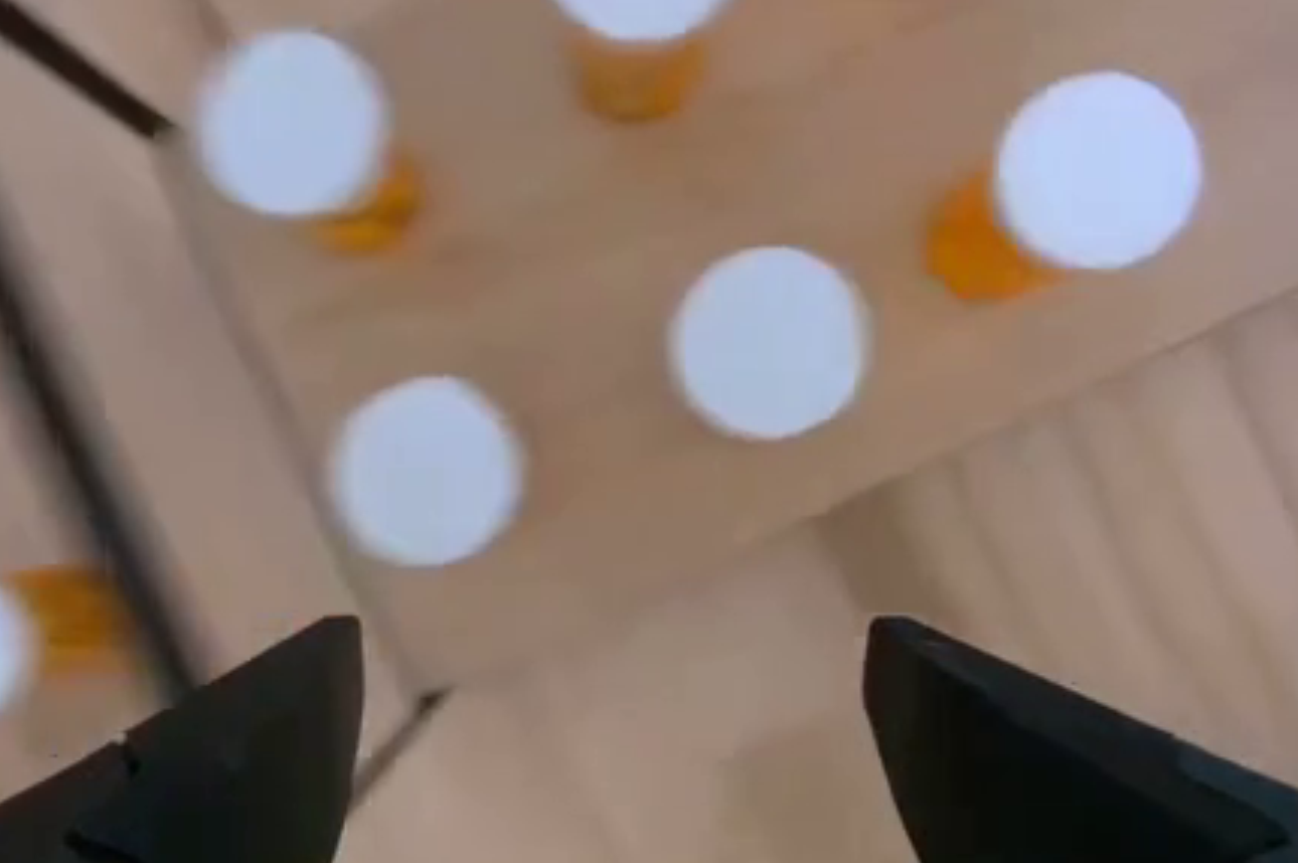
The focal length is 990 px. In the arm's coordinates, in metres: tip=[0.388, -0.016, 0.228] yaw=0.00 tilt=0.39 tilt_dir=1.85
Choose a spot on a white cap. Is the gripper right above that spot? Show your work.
White cap: pixel (1100, 164)
Spot straight below the gripper: (640, 555)
Offset right in the image ≈ 0.105 m
Offset up in the image ≈ 0.095 m
Image right, in the arm's axes = (cos(yaw), sin(yaw)) = (cos(0.00), sin(0.00)) = (1.000, 0.000)
Image up, in the arm's axes = (-sin(yaw), cos(yaw)) = (0.000, 1.000)
Move = offset right × image right + offset up × image up = 0.105 × (1.000, 0.000) + 0.095 × (0.000, 1.000) = (0.105, 0.095) m
New position = tip + move = (0.388, -0.016) + (0.105, 0.095) = (0.493, 0.079) m
Length of the move = √(0.105² + 0.095²) = 0.142 m
Lined up (within 0.02 m)? 0.142 ≥ 0.02, so no
